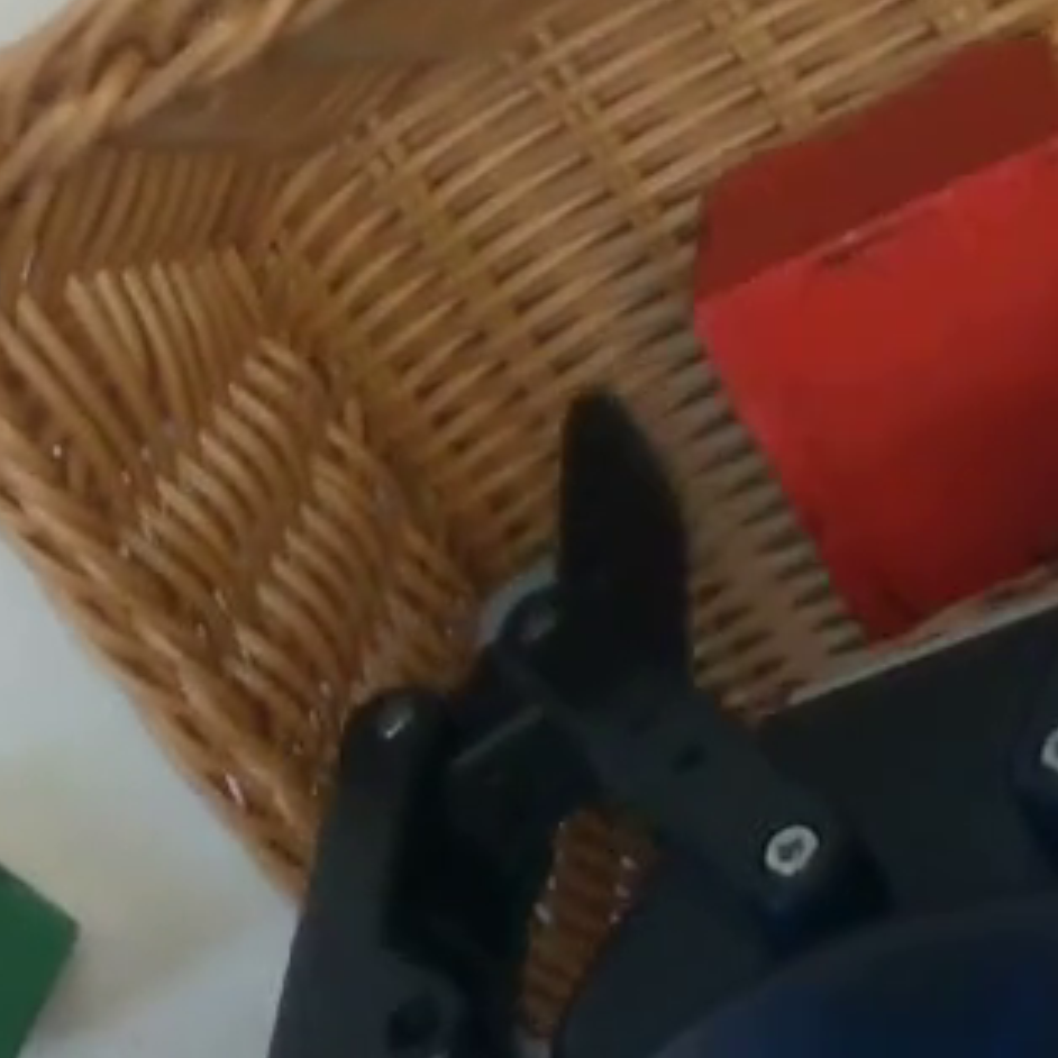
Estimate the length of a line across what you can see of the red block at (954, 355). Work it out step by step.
Physical size: about 6.4 cm
Endpoints: (839, 124), (1056, 558)
Size in the image = sqrt((1056 - 839)^2 + (558 - 124)^2) = 485 px
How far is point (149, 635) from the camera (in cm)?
26.9
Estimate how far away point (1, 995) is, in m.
0.358
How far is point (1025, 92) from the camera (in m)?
0.242
